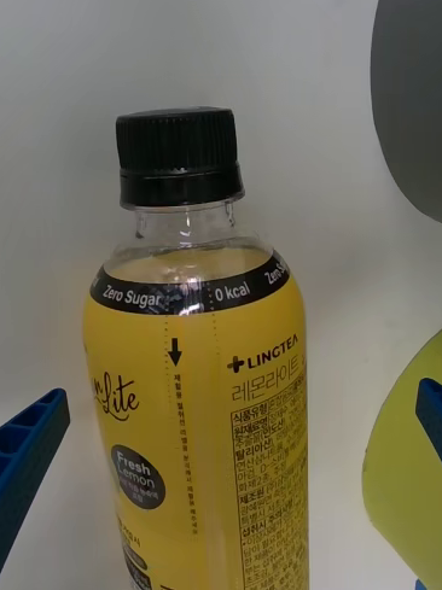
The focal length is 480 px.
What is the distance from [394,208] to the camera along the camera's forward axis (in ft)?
0.69

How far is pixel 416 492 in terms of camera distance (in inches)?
8.86

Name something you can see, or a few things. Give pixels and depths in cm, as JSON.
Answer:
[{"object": "plastic bottle", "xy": [204, 442], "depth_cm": 11.8}]

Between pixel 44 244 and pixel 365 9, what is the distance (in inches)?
5.68

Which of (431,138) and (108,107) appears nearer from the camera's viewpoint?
(108,107)

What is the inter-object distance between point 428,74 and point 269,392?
0.12 m

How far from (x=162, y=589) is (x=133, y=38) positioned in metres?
0.16

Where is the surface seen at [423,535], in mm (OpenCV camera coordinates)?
(95, 112, 224)

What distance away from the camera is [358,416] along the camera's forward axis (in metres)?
0.24

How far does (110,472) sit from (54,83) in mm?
111

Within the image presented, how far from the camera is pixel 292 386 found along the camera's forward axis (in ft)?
0.42

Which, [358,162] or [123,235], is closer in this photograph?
[123,235]

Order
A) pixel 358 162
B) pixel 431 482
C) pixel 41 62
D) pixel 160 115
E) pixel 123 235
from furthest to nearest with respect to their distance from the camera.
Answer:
pixel 431 482, pixel 358 162, pixel 123 235, pixel 41 62, pixel 160 115

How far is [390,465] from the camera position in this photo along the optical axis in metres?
0.24

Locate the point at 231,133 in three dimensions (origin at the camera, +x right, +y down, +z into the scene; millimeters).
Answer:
(3, -40, 115)

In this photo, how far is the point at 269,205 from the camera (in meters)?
0.18

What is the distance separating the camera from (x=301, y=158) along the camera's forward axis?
17.7 centimetres

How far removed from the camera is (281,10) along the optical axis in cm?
15.4
